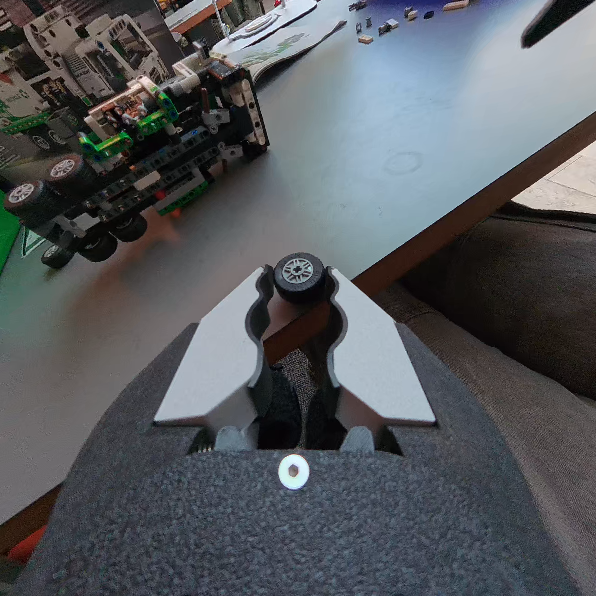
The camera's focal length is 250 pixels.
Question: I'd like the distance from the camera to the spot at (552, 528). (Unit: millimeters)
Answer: approx. 157 mm

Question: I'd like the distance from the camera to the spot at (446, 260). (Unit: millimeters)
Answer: approx. 289 mm

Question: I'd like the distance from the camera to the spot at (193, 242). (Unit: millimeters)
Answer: approx. 221 mm

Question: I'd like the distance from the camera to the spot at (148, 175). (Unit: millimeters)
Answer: approx. 212 mm

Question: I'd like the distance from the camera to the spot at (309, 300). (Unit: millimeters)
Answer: approx. 144 mm

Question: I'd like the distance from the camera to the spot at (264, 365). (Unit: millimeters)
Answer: approx. 78 mm

